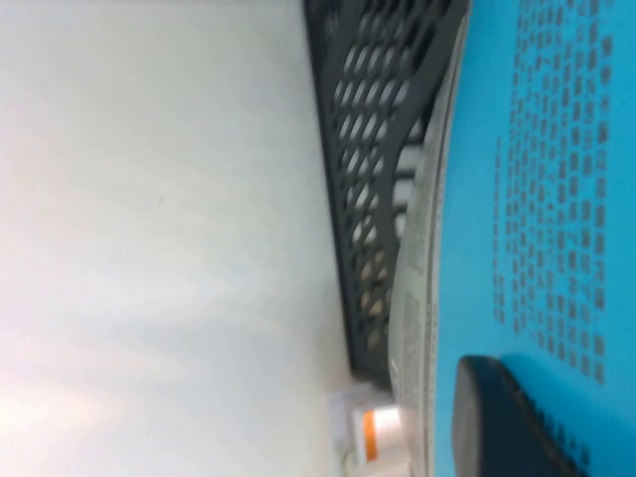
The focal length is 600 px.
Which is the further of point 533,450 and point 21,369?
point 21,369

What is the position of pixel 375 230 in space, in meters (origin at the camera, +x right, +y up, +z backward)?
(0.038, 0.010, -0.371)

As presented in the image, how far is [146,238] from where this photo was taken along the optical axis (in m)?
0.395

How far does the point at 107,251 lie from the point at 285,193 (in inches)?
4.97

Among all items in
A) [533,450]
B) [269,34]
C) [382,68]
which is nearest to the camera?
[533,450]

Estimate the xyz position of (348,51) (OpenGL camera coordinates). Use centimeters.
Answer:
(2.1, 12.2, -37.4)

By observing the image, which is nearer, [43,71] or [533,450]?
[533,450]

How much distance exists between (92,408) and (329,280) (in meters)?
0.174

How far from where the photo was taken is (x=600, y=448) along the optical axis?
0.077 metres

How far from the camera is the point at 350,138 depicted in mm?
385

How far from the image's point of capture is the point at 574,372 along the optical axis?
8.4 centimetres

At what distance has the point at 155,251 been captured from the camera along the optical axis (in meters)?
0.395

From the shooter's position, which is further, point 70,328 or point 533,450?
point 70,328

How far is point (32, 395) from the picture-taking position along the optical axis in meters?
0.362

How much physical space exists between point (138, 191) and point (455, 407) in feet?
1.066

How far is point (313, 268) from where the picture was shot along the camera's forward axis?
0.425 m

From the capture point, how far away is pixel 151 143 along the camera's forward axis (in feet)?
1.330

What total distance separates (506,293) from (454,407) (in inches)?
1.00

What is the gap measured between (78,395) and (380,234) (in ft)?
0.684

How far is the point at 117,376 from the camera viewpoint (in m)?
0.377

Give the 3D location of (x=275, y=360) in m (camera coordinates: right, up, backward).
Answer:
(-0.026, -0.077, -0.408)

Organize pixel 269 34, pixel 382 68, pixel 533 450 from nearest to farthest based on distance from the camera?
pixel 533 450 < pixel 382 68 < pixel 269 34

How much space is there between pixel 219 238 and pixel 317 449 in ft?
0.518
